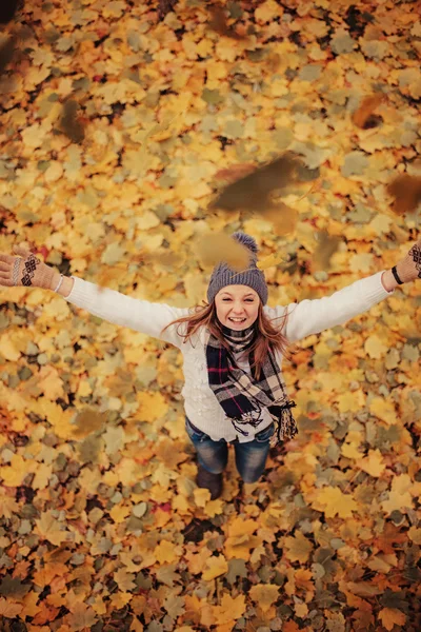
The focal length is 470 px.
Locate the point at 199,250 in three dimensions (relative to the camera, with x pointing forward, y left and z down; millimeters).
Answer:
(2949, 69, -409)

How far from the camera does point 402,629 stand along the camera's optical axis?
7.56 feet

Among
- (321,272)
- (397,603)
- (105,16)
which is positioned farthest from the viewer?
(105,16)

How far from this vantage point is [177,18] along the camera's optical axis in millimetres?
3432

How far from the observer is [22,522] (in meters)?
2.50

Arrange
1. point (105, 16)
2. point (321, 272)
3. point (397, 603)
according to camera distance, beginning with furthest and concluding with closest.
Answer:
point (105, 16)
point (321, 272)
point (397, 603)

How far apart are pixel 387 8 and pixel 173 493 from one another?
3609 millimetres

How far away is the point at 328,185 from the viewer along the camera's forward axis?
9.98ft

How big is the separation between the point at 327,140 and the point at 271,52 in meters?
0.82

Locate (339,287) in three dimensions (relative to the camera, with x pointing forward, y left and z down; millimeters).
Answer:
(2850, -775, -174)

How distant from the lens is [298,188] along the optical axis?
3053 mm

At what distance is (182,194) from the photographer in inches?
120

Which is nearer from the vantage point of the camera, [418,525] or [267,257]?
[418,525]

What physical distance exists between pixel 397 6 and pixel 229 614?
13.4 ft

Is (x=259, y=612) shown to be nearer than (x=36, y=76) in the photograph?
Yes

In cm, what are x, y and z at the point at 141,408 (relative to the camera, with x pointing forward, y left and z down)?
(268, 39, 52)

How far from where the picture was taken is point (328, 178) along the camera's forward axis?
3.05m

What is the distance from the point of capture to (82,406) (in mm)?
2689

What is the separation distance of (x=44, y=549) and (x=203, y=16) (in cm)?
362

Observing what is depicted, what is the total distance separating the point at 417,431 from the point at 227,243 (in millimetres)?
1511

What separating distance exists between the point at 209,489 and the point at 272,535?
1.32ft

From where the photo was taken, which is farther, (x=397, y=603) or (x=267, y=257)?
(x=267, y=257)

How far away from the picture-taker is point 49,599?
7.76 ft
